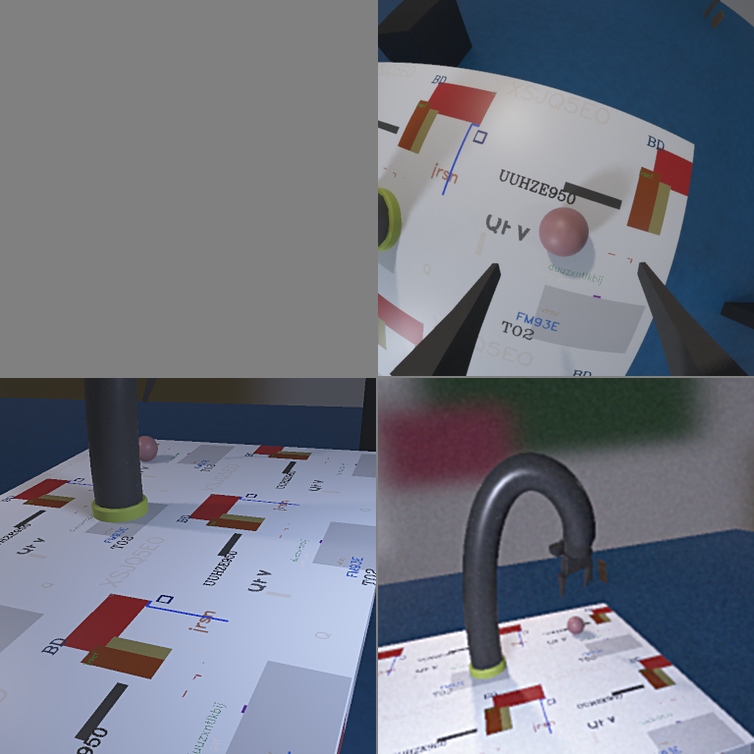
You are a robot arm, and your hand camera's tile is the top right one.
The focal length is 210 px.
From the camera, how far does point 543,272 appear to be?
22.4cm

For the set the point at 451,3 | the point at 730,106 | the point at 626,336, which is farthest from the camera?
the point at 730,106

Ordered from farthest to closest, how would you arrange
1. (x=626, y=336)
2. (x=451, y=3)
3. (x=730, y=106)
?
(x=730, y=106) → (x=451, y=3) → (x=626, y=336)

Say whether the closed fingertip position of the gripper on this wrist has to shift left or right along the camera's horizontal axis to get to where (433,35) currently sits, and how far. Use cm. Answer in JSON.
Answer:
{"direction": "left", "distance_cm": 79.7}

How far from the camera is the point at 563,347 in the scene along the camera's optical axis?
0.686 ft

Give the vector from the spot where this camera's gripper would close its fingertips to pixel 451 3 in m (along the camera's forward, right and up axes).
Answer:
(0.664, -0.720, 1.168)

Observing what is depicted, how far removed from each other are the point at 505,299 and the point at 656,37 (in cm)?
212.8

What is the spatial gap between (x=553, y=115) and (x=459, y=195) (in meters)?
0.15

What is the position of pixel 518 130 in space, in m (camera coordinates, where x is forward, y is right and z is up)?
(0.247, -0.060, 0.072)

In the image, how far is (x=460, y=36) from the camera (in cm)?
104.4

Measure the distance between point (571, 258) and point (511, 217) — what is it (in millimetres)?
84

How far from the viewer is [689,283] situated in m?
1.10

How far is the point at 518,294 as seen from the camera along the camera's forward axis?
0.712 feet

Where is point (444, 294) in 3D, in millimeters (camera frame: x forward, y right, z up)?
(207, -156, -135)

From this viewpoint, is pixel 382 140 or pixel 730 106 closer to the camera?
pixel 382 140

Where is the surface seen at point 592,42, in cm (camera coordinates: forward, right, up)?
(132.3, 19.3, 112.9)

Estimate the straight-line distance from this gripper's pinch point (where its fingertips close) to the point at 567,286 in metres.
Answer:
0.14

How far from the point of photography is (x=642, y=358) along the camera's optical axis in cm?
99.2

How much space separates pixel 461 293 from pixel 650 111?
1418mm

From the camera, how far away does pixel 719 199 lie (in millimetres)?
1207

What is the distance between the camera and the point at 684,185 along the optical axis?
255 mm

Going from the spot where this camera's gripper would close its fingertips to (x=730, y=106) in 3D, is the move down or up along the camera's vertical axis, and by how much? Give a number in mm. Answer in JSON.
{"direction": "up", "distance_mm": 804}

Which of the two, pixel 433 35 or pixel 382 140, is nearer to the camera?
pixel 382 140

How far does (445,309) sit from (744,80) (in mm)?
2861

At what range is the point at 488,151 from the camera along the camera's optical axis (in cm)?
24.0

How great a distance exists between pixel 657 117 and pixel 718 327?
171.6 cm

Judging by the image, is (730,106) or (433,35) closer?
(433,35)
